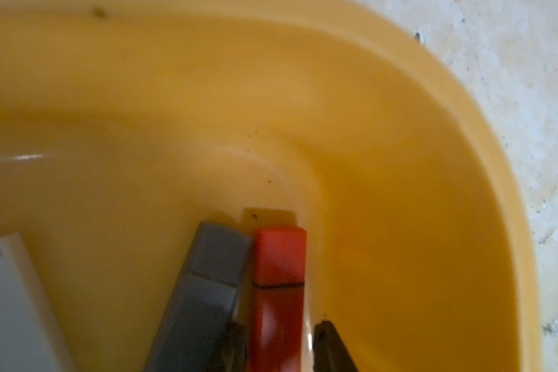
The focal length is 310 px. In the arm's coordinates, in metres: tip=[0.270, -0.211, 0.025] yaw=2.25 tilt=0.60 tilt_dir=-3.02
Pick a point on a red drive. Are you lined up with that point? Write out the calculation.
Red drive: at (281, 243)
Spot straight below the gripper: (285, 333)
Error right in the picture ≈ -0.001 m
Error up in the picture ≈ 0.025 m
Picture right, in the arm's axes = (cos(yaw), sin(yaw)) = (cos(2.25), sin(2.25)) = (-0.628, 0.778)
Picture up, in the arm's axes = (-sin(yaw), cos(yaw)) = (-0.778, -0.628)
Move = error right * picture right + error up * picture up = -0.001 * (-0.628, 0.778) + 0.025 * (-0.778, -0.628) = (-0.019, -0.016) m
New position = tip + move = (0.270, -0.211) + (-0.019, -0.016) = (0.251, -0.227) m
Distance to move = sqrt((-0.019)^2 + (-0.016)^2) = 0.025 m
Lined up (within 0.02 m)? 0.025 >= 0.02, so no
